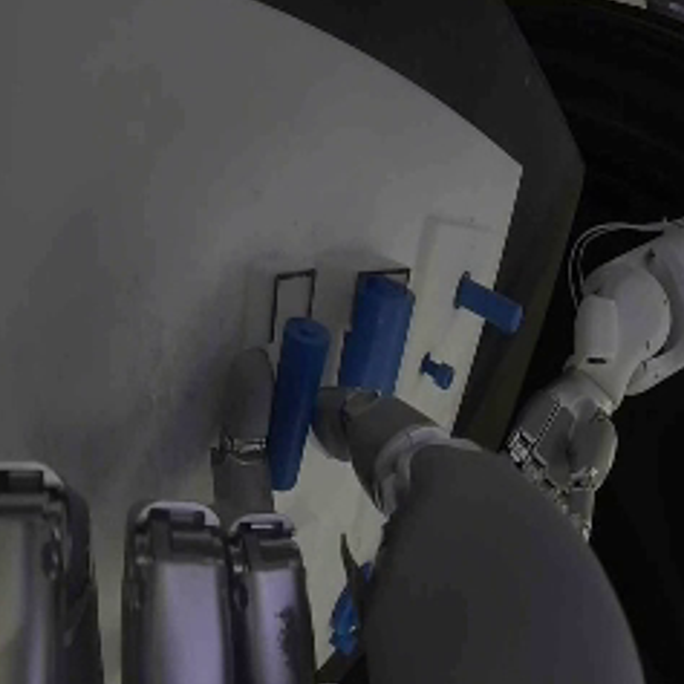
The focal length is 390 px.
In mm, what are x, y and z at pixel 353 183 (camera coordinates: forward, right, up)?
(159, 5, 52)

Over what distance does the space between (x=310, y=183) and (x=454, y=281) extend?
14.1cm

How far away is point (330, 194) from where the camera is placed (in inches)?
5.91

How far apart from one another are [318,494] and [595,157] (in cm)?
135.2

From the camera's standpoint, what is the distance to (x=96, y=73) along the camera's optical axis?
0.076 meters

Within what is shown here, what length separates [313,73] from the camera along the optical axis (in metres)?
0.128

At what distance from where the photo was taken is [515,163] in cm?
30.6

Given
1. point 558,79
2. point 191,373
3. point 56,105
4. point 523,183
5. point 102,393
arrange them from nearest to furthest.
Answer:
point 56,105 → point 102,393 → point 191,373 → point 523,183 → point 558,79

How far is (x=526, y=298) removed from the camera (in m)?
0.477

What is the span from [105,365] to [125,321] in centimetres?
1.1

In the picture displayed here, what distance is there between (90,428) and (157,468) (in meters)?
0.028

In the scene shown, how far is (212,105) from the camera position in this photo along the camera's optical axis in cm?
10.3

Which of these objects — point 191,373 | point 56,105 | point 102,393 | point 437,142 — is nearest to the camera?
point 56,105

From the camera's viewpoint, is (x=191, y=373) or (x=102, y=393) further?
(x=191, y=373)

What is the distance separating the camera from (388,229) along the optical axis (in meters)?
0.187

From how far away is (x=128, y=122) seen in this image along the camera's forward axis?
8.6 centimetres

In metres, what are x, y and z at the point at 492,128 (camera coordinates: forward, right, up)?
(0.257, 0.103, 0.123)

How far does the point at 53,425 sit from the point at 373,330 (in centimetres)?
11.2

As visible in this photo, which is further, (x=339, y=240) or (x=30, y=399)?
(x=339, y=240)

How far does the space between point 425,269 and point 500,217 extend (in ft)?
0.431

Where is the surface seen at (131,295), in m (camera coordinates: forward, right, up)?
(0.098, -0.056, 0.012)

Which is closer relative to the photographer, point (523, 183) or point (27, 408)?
point (27, 408)

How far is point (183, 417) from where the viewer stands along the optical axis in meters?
0.121
